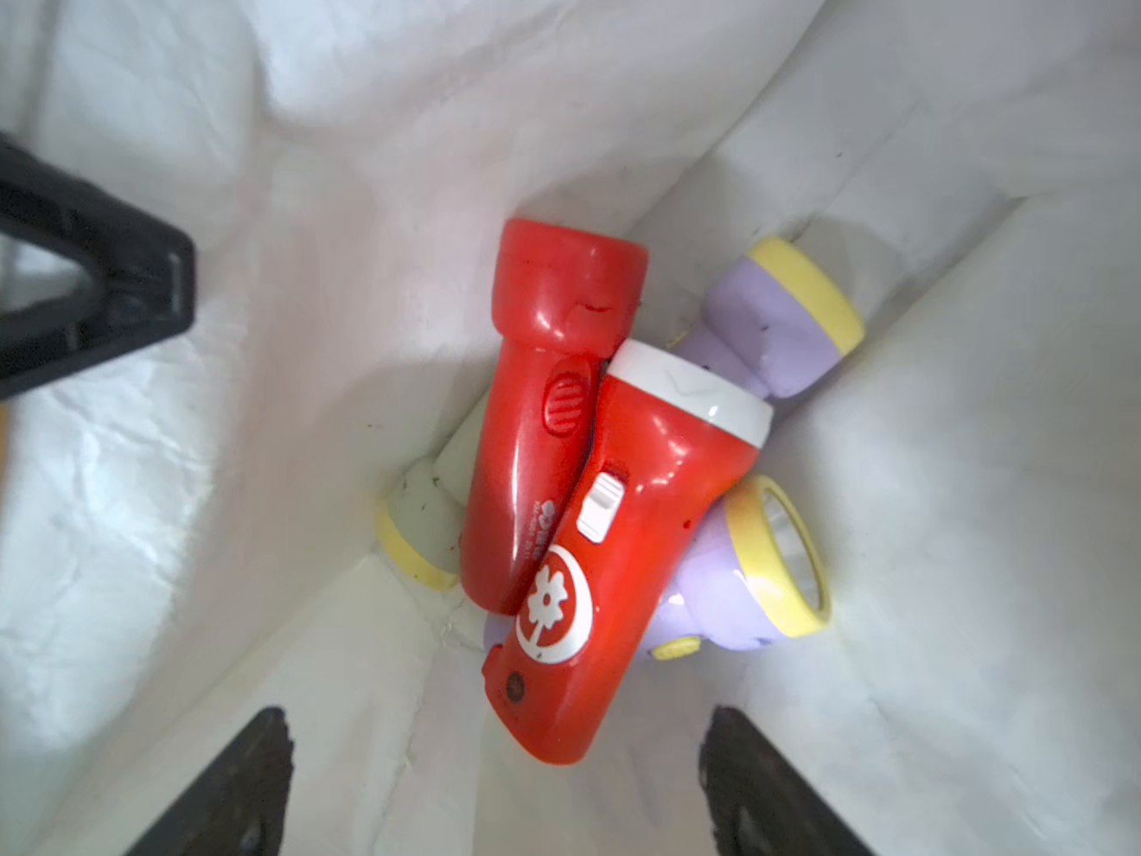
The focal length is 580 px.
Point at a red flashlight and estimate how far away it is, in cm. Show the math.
Location: (570, 276)
Endpoints: (500, 612), (578, 231)
Size in the image = √((578 - 500)² + (612 - 231)²) = 389 px
True size ≈ 11.3 cm
Depth = focal length × true size / size in the image = 580 × 11.3 / 389 = 16.8 cm
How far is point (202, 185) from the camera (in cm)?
9.3
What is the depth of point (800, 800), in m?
0.074
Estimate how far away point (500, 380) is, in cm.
17.8
